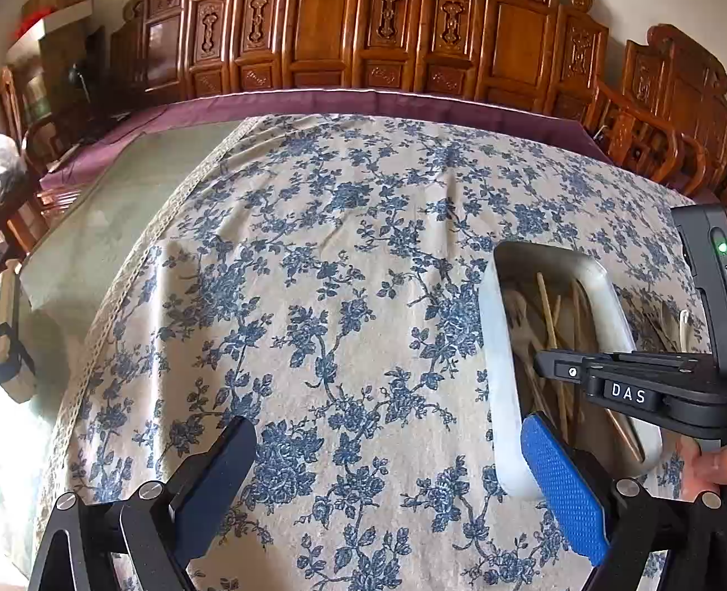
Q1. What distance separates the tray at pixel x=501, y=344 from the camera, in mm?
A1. 222 millimeters

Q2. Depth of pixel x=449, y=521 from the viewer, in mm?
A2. 185 millimeters

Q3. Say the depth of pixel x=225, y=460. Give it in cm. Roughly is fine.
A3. 9 centimeters

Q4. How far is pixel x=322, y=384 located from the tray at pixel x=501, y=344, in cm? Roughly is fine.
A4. 13 centimeters

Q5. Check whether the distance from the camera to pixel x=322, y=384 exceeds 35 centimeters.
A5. No

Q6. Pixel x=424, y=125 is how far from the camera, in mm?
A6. 564 millimeters

